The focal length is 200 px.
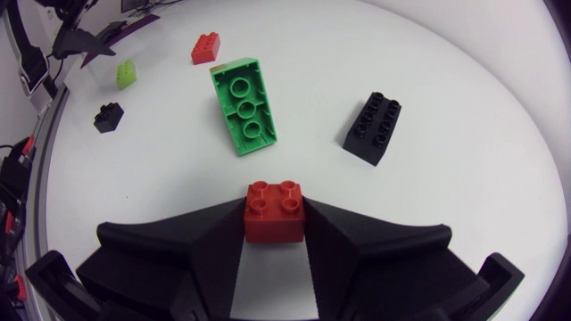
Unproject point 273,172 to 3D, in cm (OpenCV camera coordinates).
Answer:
(-0.3, 1.6, 14.7)

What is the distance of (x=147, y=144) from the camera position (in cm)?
17.1

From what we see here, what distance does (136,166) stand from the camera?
156 mm

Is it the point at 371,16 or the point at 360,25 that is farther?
the point at 371,16

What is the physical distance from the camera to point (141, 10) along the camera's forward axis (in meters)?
0.76

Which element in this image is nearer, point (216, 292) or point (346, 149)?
point (216, 292)

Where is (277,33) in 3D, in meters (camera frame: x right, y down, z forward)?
(0.000, -0.189, 0.290)

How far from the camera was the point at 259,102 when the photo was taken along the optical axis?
0.451 ft

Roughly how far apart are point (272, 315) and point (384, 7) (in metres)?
0.73

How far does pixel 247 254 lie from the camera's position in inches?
4.49

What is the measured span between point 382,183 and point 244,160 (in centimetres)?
10.6

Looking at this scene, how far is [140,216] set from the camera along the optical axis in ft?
0.42

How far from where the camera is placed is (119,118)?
0.20 metres

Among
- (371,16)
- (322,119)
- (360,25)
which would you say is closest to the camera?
(322,119)

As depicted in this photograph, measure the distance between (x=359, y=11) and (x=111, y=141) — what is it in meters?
0.56

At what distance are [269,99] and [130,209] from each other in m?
0.16

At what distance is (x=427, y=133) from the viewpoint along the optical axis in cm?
16.0

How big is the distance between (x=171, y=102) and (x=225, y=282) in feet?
0.65

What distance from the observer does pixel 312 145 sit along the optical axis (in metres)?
0.16

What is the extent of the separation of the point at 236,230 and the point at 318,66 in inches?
8.06

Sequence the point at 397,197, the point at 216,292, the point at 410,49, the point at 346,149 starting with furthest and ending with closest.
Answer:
the point at 410,49, the point at 346,149, the point at 397,197, the point at 216,292

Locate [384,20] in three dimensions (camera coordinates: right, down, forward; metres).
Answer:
(0.252, -0.306, 0.355)
